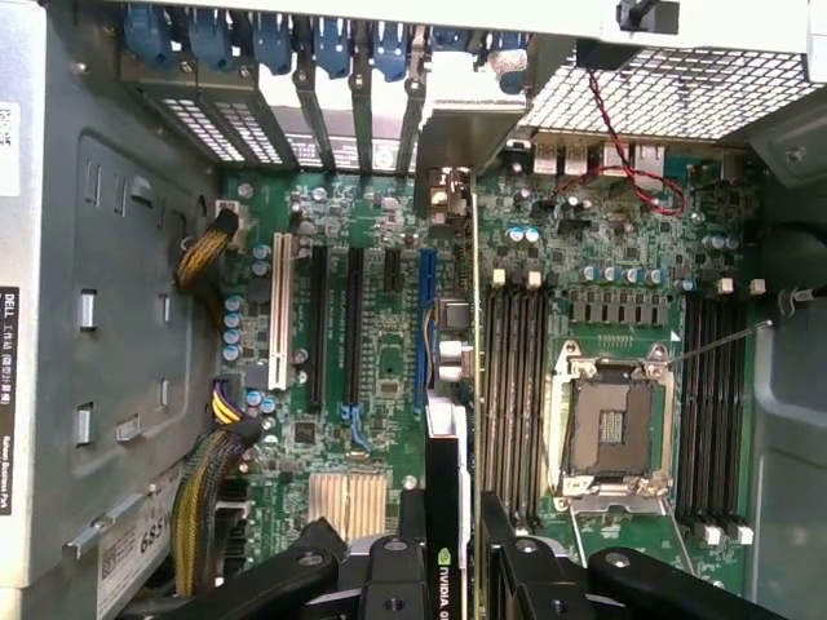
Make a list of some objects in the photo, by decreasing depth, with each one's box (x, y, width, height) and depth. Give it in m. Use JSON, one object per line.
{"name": "black memory slot", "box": [676, 294, 26, 230], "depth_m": 0.309}
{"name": "black memory slot", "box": [724, 301, 23, 220], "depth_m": 0.308}
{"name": "black memory slot", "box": [709, 300, 25, 223], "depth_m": 0.307}
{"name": "black memory slot", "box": [483, 292, 21, 199], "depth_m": 0.300}
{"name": "black memory slot", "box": [510, 293, 22, 231], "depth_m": 0.300}
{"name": "black memory slot", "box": [527, 292, 23, 236], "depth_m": 0.299}
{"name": "green computer motherboard", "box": [222, 155, 538, 438], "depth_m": 0.295}
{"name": "blue expansion slot", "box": [414, 249, 24, 164], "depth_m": 0.290}
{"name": "black memory slot", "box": [342, 248, 22, 158], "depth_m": 0.288}
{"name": "black memory slot", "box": [309, 247, 19, 161], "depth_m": 0.287}
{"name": "white expansion slot", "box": [269, 232, 24, 158], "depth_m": 0.280}
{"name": "black yellow cable bundle", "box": [174, 209, 65, 117], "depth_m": 0.226}
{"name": "black yellow cable bundle", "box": [172, 417, 89, 180], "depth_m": 0.214}
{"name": "blue plastic latch", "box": [490, 32, 40, 62], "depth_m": 0.182}
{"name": "blue plastic latch", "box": [429, 27, 43, 25], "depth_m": 0.180}
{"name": "blue plastic latch", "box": [373, 22, 35, 61], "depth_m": 0.171}
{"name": "blue plastic latch", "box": [314, 17, 36, 62], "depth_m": 0.170}
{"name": "blue plastic latch", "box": [252, 13, 40, 62], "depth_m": 0.167}
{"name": "blue plastic latch", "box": [124, 4, 49, 63], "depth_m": 0.165}
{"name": "blue plastic latch", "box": [187, 8, 47, 63], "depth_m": 0.165}

